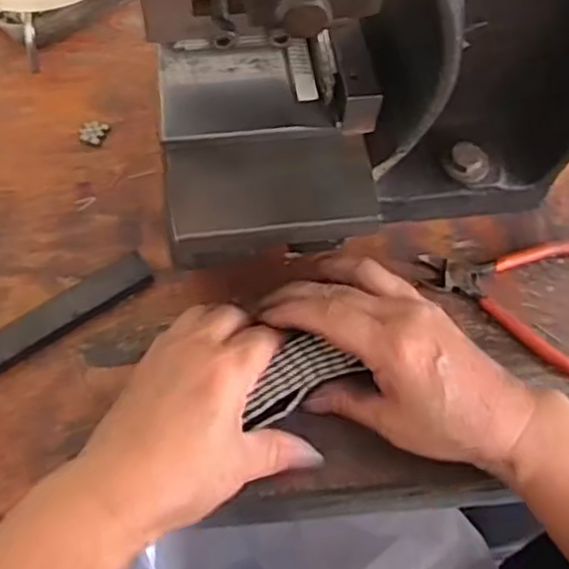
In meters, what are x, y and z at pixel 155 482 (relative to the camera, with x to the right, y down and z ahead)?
(-0.054, 0.079, 0.309)

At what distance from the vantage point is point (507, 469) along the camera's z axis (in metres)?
0.35

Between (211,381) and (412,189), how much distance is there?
0.19m

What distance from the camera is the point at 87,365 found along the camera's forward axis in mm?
407

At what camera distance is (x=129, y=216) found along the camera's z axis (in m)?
0.45

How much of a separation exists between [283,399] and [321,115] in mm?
155

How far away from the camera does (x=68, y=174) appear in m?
0.46

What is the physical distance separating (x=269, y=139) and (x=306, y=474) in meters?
0.18

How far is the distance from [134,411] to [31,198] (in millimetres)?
191

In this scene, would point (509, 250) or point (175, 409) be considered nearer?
point (175, 409)

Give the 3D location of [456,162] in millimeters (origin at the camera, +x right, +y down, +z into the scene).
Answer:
(108, -78, 423)

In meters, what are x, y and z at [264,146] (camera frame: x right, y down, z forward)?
(-0.011, -0.076, 0.365)

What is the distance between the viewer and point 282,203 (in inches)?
14.02

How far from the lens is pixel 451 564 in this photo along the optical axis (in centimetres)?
64.3

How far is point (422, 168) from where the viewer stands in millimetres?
434

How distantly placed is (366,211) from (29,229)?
0.22 meters

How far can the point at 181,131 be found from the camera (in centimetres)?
36.4

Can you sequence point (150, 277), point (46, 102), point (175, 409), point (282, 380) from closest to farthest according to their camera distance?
point (175, 409) < point (282, 380) < point (150, 277) < point (46, 102)

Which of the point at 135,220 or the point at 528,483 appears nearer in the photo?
the point at 528,483

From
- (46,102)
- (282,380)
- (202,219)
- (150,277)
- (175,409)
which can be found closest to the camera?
(175,409)

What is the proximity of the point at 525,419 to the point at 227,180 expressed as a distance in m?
0.19

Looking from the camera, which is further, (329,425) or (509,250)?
(509,250)

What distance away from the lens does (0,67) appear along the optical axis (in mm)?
489
